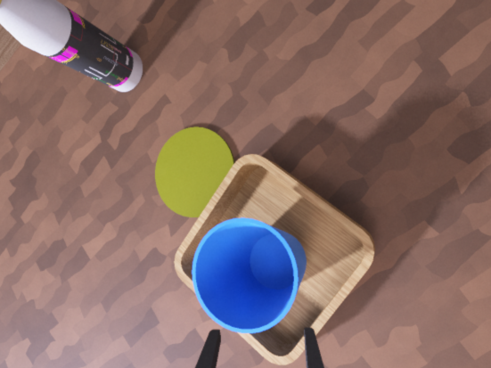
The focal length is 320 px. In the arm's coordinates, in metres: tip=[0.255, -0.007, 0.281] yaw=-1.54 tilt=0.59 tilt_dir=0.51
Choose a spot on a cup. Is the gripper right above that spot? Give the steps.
Cup: pixel (248, 274)
Going straight down, the gripper lands at: (329, 268)
Error right in the picture ~ -0.080 m
Error up in the picture ~ -0.008 m
Picture right, in the arm's axes = (cos(yaw), sin(yaw)) = (cos(-1.54), sin(-1.54)) = (0.031, -1.000)
Picture up, in the arm's axes = (-sin(yaw), cos(yaw)) = (1.000, 0.031)
Move = error right * picture right + error up * picture up = -0.080 * (0.031, -1.000) + (-0.008) * (1.000, 0.031) = (-0.010, 0.080) m
Goal = tip + move = (0.255, -0.007) + (-0.010, 0.080) = (0.245, 0.073) m
Length of the move = sqrt((-0.010)**2 + 0.080**2) = 0.081 m
Lined up (within 0.02 m)? 0.081 >= 0.02, so no
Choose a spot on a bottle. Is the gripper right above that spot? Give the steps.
Bottle: pixel (71, 41)
Going straight down, the gripper lands at: (329, 268)
Error right in the picture ~ -0.221 m
Error up in the picture ~ 0.216 m
Picture right, in the arm's axes = (cos(yaw), sin(yaw)) = (cos(-1.54), sin(-1.54)) = (0.031, -1.000)
Picture up, in the arm's axes = (-sin(yaw), cos(yaw)) = (1.000, 0.031)
Move = error right * picture right + error up * picture up = -0.221 * (0.031, -1.000) + 0.216 * (1.000, 0.031) = (0.209, 0.228) m
Goal = tip + move = (0.255, -0.007) + (0.209, 0.228) = (0.464, 0.221) m
Length of the move = sqrt(0.209**2 + 0.228**2) = 0.309 m
Lined up (within 0.02 m)? 0.309 >= 0.02, so no
